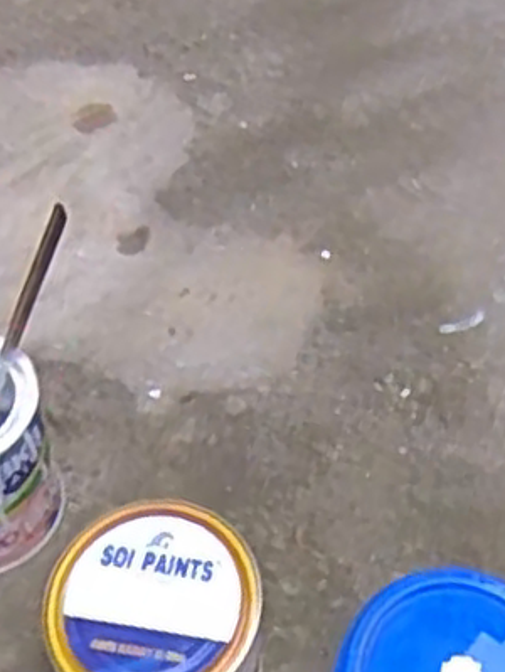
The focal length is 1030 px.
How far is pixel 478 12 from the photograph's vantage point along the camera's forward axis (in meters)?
1.034

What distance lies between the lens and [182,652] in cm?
54.7

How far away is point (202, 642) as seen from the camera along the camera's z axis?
548 millimetres

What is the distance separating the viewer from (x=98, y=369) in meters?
0.798

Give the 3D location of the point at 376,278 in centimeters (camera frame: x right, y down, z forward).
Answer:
(10.1, -4.7, 83.6)

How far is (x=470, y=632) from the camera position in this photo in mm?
521

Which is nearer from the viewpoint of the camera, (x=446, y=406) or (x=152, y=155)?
(x=446, y=406)

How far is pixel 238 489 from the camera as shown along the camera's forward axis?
740mm

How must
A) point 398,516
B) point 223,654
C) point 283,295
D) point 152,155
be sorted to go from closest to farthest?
point 223,654 → point 398,516 → point 283,295 → point 152,155

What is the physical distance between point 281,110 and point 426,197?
6.63 inches

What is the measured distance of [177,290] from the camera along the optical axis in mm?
839

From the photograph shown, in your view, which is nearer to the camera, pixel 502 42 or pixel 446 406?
pixel 446 406

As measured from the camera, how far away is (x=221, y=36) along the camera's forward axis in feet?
3.333

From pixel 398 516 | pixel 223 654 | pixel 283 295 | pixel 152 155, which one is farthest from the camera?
pixel 152 155

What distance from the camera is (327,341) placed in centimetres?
80.9

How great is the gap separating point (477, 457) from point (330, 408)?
11.2 centimetres

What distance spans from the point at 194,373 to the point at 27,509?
170mm

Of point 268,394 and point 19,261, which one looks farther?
point 19,261

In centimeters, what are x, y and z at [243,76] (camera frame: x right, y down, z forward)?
(-0.9, -25.5, 100.3)

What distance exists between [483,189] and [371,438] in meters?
0.264

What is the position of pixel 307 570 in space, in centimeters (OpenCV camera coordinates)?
(3.8, 15.5, 71.0)

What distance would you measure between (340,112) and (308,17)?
0.458ft

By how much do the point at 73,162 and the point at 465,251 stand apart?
1.170 ft
